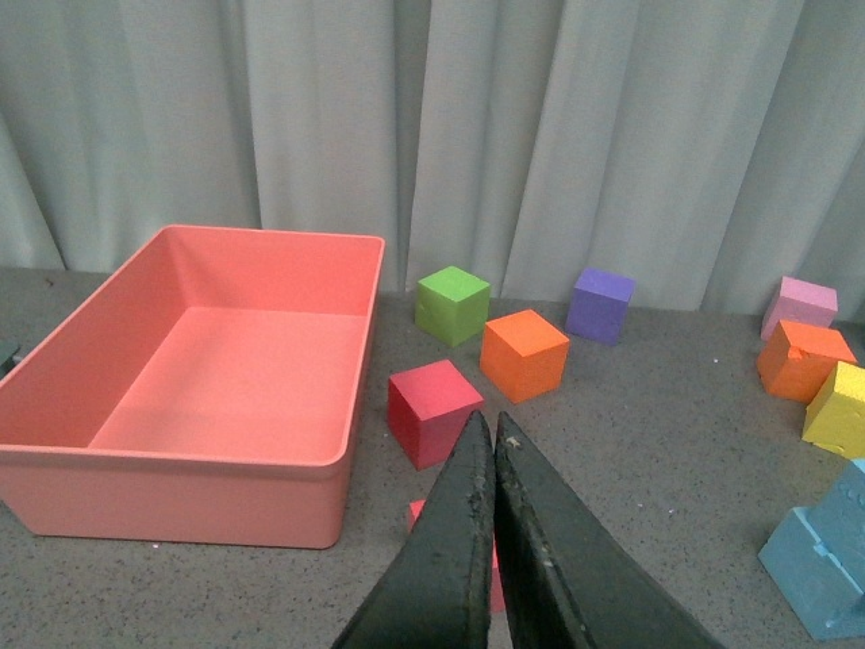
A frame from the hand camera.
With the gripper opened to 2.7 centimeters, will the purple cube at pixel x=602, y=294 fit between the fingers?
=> no
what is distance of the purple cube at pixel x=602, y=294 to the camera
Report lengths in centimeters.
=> approx. 61.5 centimeters
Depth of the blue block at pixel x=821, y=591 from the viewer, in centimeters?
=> approx. 35.4 centimeters
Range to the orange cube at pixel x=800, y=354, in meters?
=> approx. 0.553 meters
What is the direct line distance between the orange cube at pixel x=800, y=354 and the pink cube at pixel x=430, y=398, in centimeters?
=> approx. 39.7 centimeters
